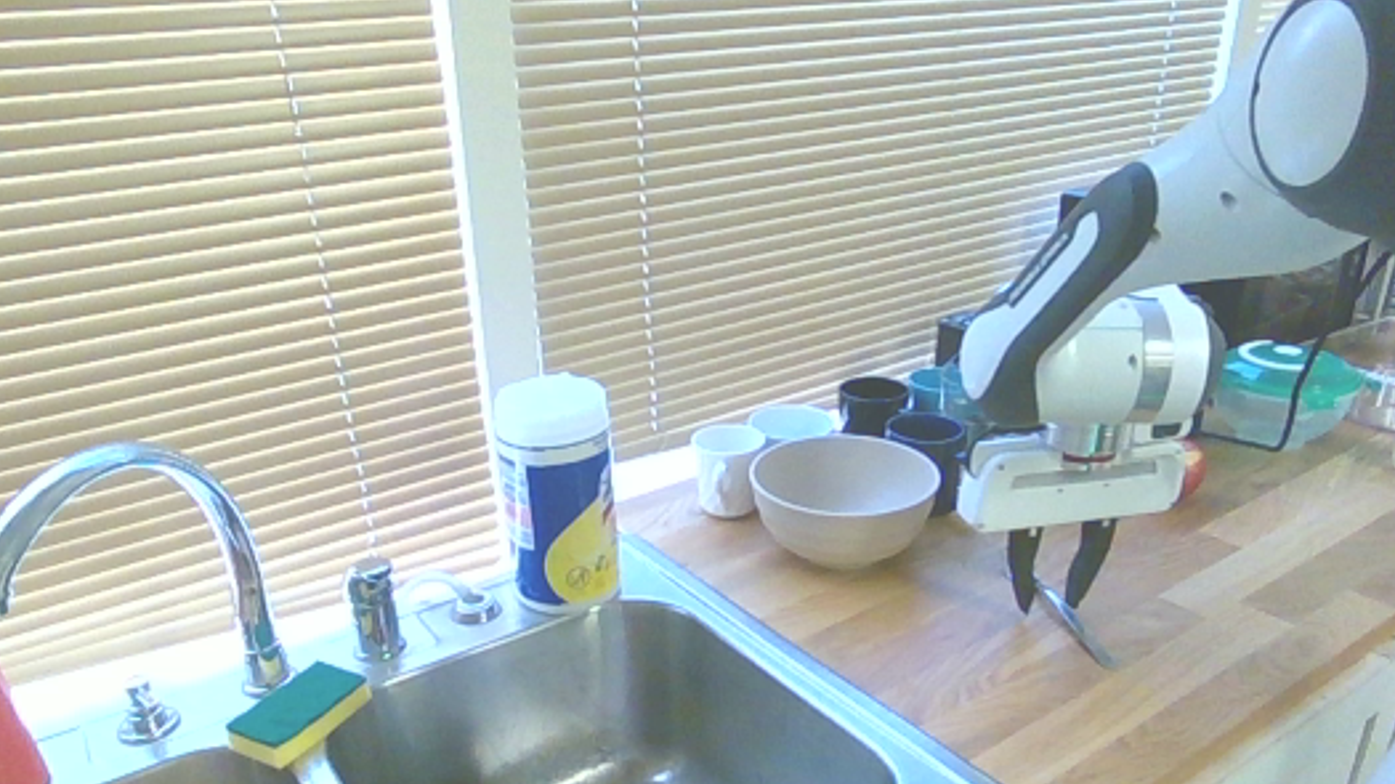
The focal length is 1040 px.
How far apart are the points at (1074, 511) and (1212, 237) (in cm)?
38.4
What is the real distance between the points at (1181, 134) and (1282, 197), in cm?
7.9
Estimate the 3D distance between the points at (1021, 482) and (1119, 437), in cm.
8.4
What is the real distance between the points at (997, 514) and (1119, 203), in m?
0.354
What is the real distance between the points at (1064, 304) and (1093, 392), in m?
0.112
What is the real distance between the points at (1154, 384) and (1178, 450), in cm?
19.3
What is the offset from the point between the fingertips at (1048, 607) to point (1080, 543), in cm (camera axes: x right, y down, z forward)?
2.3, -6.1, -1.6
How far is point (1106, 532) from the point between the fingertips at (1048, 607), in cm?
8.9
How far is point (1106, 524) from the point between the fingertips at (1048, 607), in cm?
9.6
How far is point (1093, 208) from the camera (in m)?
0.628
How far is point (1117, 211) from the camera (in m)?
0.604
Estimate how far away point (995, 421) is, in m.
0.775
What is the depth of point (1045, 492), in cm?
89.6
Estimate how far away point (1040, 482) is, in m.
0.893
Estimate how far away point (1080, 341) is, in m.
0.739
